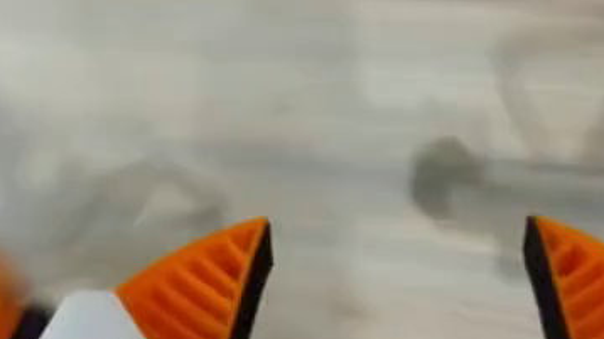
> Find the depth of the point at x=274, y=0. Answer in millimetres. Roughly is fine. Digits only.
397
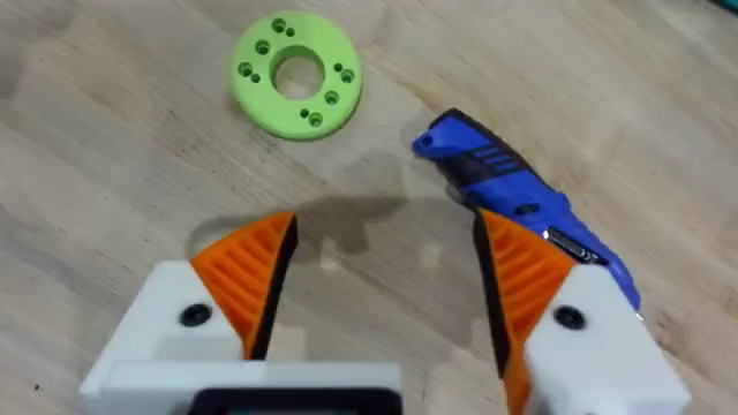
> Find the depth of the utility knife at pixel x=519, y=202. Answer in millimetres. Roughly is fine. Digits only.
291
